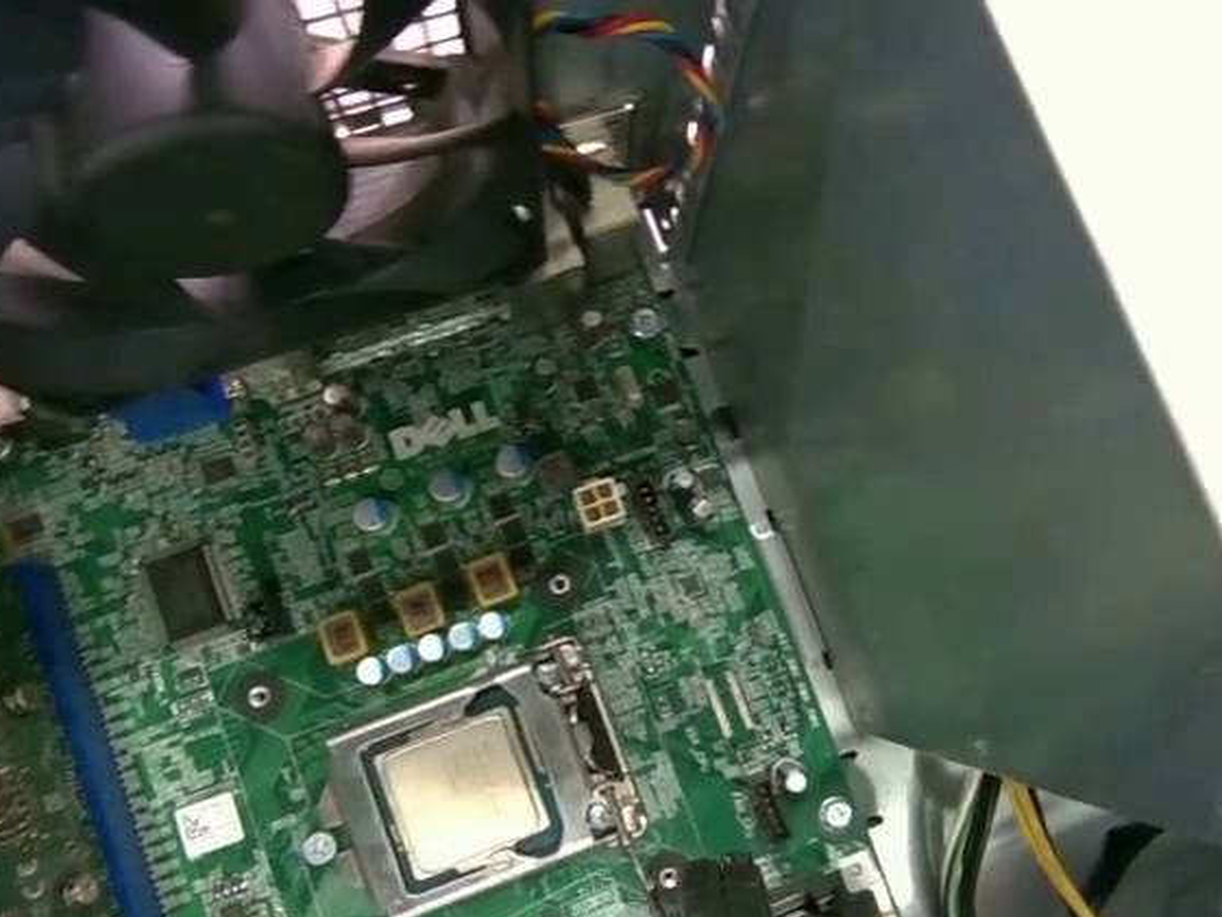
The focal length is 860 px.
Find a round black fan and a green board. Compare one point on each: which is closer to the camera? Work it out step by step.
Round black fan: pixel (177, 223), depth ≈ 11.7 cm
Green board: pixel (676, 621), depth ≈ 21.6 cm
Compare the depths: 11.7 < 21.6
Answer: round black fan
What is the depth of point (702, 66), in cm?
15.2
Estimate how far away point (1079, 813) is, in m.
0.229
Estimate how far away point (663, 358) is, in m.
0.225
